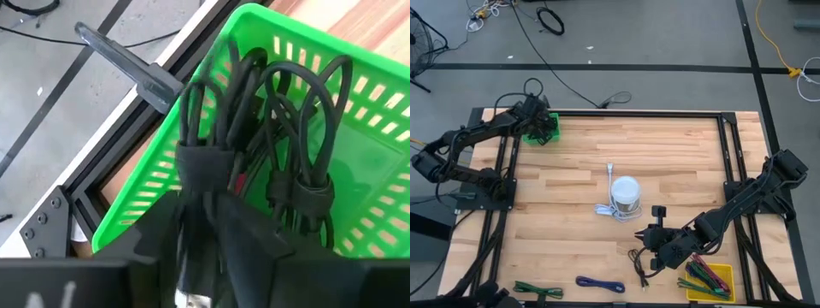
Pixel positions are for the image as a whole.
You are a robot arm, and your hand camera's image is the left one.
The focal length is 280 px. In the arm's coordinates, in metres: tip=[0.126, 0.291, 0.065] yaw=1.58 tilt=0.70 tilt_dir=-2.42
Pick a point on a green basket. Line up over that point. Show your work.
Green basket: pixel (378, 111)
Spot straight below the gripper: (200, 204)
Offset right in the picture ~ 0.069 m
Offset up in the picture ~ 0.042 m
Picture right, in the arm's axes = (cos(yaw), sin(yaw)) = (cos(1.58), sin(1.58)) = (-0.009, 1.000)
Picture up, in the arm's axes = (-sin(yaw), cos(yaw)) = (-1.000, -0.009)
Move = offset right * picture right + offset up * picture up = 0.069 * (-0.009, 1.000) + 0.042 * (-1.000, -0.009) = (-0.043, 0.069) m
Target = tip + move = (0.126, 0.291) + (-0.043, 0.069) = (0.083, 0.360) m
Distance to move = sqrt((-0.043)**2 + 0.069**2) = 0.081 m
Lined up before moving (within 0.02 m)? 0.081 >= 0.02, so no
